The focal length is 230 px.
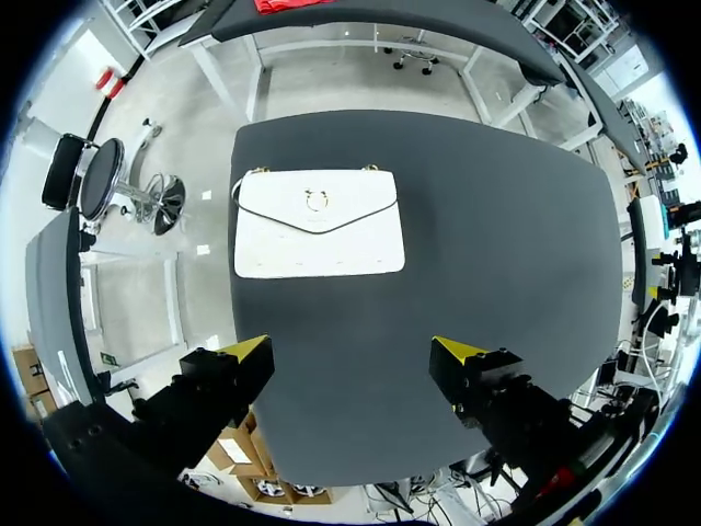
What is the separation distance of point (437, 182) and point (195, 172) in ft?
4.54

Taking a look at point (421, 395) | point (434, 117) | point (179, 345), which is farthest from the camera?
point (179, 345)

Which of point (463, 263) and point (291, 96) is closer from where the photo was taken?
point (463, 263)

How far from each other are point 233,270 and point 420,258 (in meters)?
0.28

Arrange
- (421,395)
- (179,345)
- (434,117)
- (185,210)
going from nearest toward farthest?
(421,395) < (434,117) < (179,345) < (185,210)

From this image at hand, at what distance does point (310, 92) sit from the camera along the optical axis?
3.793 feet

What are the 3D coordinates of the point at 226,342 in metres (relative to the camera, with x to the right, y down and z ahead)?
(-0.647, 0.427, 1.035)

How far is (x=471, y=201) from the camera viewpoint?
13.51 inches

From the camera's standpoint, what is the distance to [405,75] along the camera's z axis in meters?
1.21

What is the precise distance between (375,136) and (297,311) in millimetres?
300

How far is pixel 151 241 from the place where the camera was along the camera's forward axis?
41.55 inches

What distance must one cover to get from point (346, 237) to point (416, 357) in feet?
0.69

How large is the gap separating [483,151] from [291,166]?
350 millimetres

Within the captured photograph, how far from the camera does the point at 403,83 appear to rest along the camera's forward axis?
119.7cm

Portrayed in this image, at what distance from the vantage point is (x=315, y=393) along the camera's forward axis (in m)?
0.31

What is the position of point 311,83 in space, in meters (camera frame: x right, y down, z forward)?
(-0.248, -1.140, 1.163)

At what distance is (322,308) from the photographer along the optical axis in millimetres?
318

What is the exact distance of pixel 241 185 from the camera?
9.96 inches

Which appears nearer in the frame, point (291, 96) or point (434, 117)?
point (434, 117)

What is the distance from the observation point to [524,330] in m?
0.33

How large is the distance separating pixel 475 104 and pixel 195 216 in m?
1.98

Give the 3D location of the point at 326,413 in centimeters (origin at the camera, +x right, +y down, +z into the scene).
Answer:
(-3.6, 24.0, 30.6)

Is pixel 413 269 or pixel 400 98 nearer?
pixel 413 269
